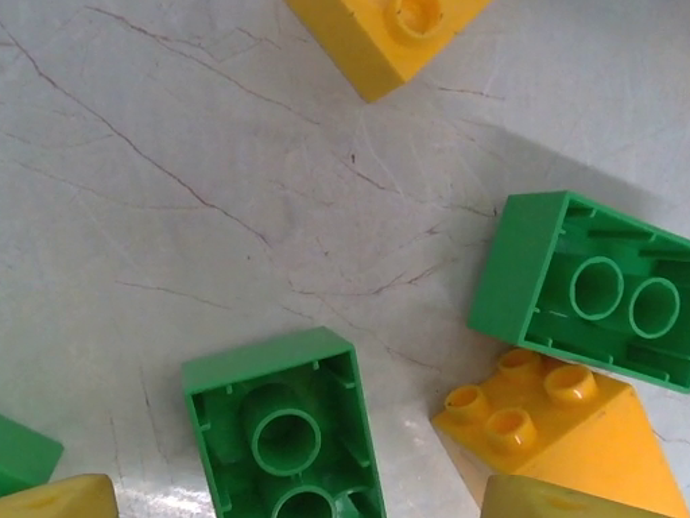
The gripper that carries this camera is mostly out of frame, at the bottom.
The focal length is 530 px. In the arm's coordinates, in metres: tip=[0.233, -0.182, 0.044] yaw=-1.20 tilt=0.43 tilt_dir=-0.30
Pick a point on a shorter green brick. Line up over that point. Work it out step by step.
Shorter green brick: at (600, 289)
Going straight down, the gripper lands at: (290, 487)
Gap right in the image ≈ 0.069 m
Gap up in the image ≈ 0.036 m
Image right, in the arm's axes = (cos(yaw), sin(yaw)) = (cos(-1.20), sin(-1.20)) = (0.362, -0.932)
Image up, in the arm's axes = (-sin(yaw), cos(yaw)) = (0.932, 0.362)
Move = gap right * image right + gap up * image up = 0.069 * (0.362, -0.932) + 0.036 * (0.932, 0.362) = (0.059, -0.051) m
Target = tip + move = (0.233, -0.182) + (0.059, -0.051) = (0.292, -0.233) m
Distance to move = sqrt(0.059^2 + (-0.051)^2) = 0.078 m
Lined up to begin with (within 0.02 m)? 0.078 >= 0.02, so no
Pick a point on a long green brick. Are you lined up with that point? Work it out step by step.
Long green brick: at (293, 471)
Going straight down, the gripper lands at: (290, 487)
Gap right in the image ≈ 0.001 m
Gap up in the image ≈ 0.004 m
Image right, in the arm's axes = (cos(yaw), sin(yaw)) = (cos(-1.20), sin(-1.20)) = (0.362, -0.932)
Image up, in the arm's axes = (-sin(yaw), cos(yaw)) = (0.932, 0.362)
Move = gap right * image right + gap up * image up = 0.001 * (0.362, -0.932) + 0.004 * (0.932, 0.362) = (0.004, 0.001) m
Target = tip + move = (0.233, -0.182) + (0.004, 0.001) = (0.237, -0.181) m
Distance to move = sqrt(0.004^2 + 0.001^2) = 0.004 m
Lined up (within 0.02 m)? 0.004 < 0.02, so yes
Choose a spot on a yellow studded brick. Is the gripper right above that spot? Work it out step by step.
Yellow studded brick: at (553, 430)
Going straight down, the gripper lands at: (290, 487)
Gap right in the image ≈ 0.051 m
Gap up in the image ≈ 0.009 m
Image right, in the arm's axes = (cos(yaw), sin(yaw)) = (cos(-1.20), sin(-1.20)) = (0.362, -0.932)
Image up, in the arm's axes = (-sin(yaw), cos(yaw)) = (0.932, 0.362)
Move = gap right * image right + gap up * image up = 0.051 * (0.362, -0.932) + 0.009 * (0.932, 0.362) = (0.027, -0.044) m
Target = tip + move = (0.233, -0.182) + (0.027, -0.044) = (0.260, -0.226) m
Distance to move = sqrt(0.027^2 + (-0.044)^2) = 0.052 m
Lined up (within 0.02 m)? 0.052 >= 0.02, so no
